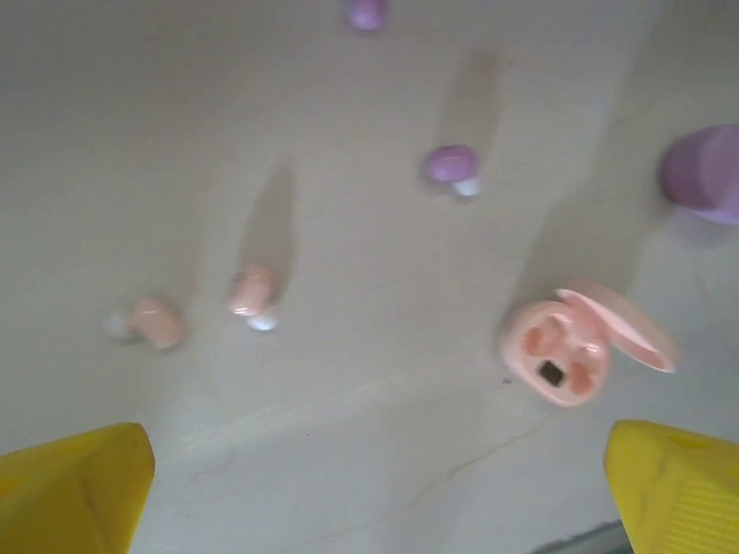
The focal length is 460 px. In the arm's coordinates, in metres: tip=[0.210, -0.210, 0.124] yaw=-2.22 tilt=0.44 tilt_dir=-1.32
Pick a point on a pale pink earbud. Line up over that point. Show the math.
Pale pink earbud: at (155, 322)
Where the gripper would land: (306, 331)
Error right in the picture ≈ -0.059 m
Error up in the picture ≈ 0.010 m
Picture right, in the arm's axes = (cos(yaw), sin(yaw)) = (cos(-2.22), sin(-2.22)) = (-0.605, -0.797)
Picture up, in the arm's axes = (-sin(yaw), cos(yaw)) = (0.797, -0.605)
Move = error right · picture right + error up · picture up = -0.059 · (-0.605, -0.797) + 0.010 · (0.797, -0.605) = (0.044, 0.041) m
New position = tip + move = (0.210, -0.210) + (0.044, 0.041) = (0.254, -0.169) m
Length of the move = √(0.044² + 0.041²) = 0.060 m
Lined up before moving (within 0.02 m)? 0.060 ≥ 0.02, so no
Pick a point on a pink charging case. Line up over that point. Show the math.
Pink charging case: at (558, 343)
Where the gripper would land: (306, 331)
Error right in the picture ≈ 0.113 m
Error up in the picture ≈ -0.011 m
Picture right, in the arm's axes = (cos(yaw), sin(yaw)) = (cos(-2.22), sin(-2.22)) = (-0.605, -0.797)
Picture up, in the arm's axes = (-sin(yaw), cos(yaw)) = (0.797, -0.605)
Move = error right · picture right + error up · picture up = 0.113 · (-0.605, -0.797) + (-0.011) · (0.797, -0.605) = (-0.077, -0.083) m
New position = tip + move = (0.210, -0.210) + (-0.077, -0.083) = (0.133, -0.293) m
Length of the move = √((-0.077)² + (-0.083)²) = 0.113 m
Lined up before moving (within 0.02 m)? 0.113 ≥ 0.02, so no
